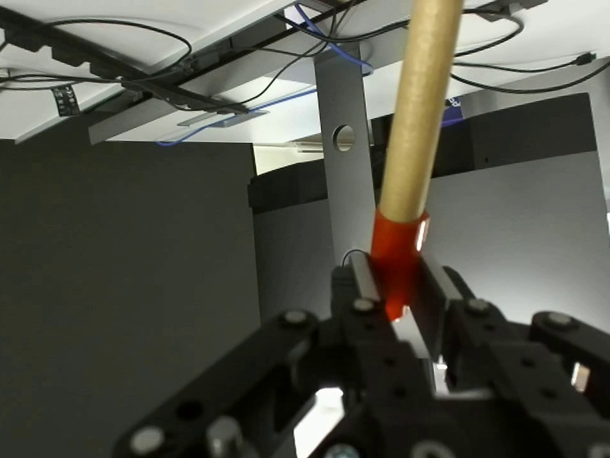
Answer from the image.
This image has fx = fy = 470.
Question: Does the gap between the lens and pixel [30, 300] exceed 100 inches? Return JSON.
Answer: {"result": false}

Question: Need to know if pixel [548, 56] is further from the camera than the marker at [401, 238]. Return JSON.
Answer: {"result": true}

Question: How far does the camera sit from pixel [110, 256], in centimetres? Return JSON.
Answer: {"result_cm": 118.0}

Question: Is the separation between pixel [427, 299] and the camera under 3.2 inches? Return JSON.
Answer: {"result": false}

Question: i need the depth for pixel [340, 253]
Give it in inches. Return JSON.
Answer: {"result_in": 28.1}

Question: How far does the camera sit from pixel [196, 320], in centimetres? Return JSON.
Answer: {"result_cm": 136.2}

